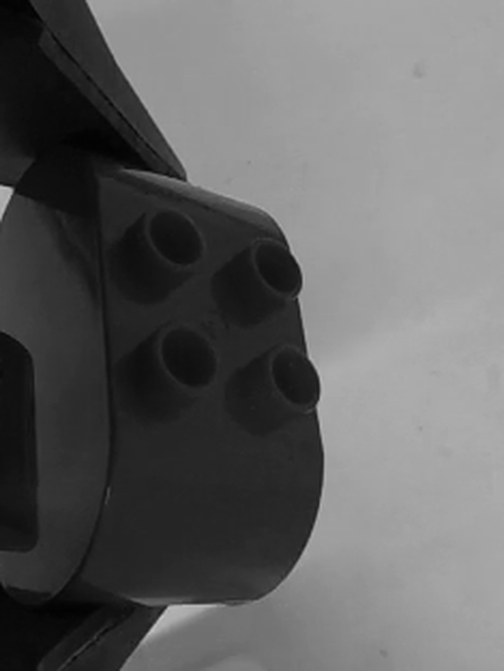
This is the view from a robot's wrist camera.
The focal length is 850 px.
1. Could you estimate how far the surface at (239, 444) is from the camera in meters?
0.102 m
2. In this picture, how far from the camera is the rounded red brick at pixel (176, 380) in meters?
0.094 m
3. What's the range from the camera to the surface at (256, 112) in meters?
0.271 m
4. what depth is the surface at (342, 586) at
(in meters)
0.252 m
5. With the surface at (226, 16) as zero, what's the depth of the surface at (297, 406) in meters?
-0.172 m
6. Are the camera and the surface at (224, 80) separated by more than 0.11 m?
yes
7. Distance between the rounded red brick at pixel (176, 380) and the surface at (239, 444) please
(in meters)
0.013 m
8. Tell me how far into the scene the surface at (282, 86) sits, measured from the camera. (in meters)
0.272 m
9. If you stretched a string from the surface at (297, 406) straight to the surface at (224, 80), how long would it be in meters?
0.191 m
